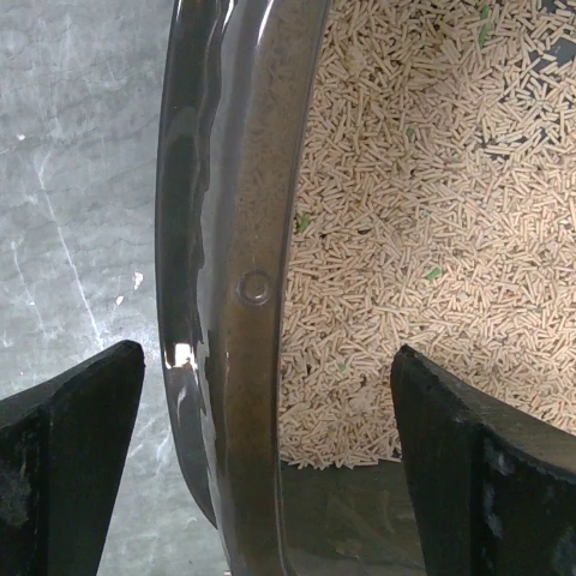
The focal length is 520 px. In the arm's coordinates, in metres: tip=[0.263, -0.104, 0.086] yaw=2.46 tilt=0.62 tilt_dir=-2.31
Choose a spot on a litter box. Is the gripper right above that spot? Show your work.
Litter box: pixel (217, 181)
Where the gripper would land: (264, 351)
Error right in the picture ~ -0.009 m
Error up in the picture ~ 0.051 m
Picture right, in the arm's axes = (cos(yaw), sin(yaw)) = (cos(2.46), sin(2.46)) = (-0.777, 0.630)
Picture up, in the arm's axes = (-sin(yaw), cos(yaw)) = (-0.630, -0.777)
Move = error right * picture right + error up * picture up = -0.009 * (-0.777, 0.630) + 0.051 * (-0.630, -0.777) = (-0.025, -0.045) m
Target = tip + move = (0.263, -0.104) + (-0.025, -0.045) = (0.238, -0.149) m
Distance to move = sqrt((-0.025)**2 + (-0.045)**2) = 0.051 m
Lined up (within 0.02 m)? 0.051 >= 0.02, so no
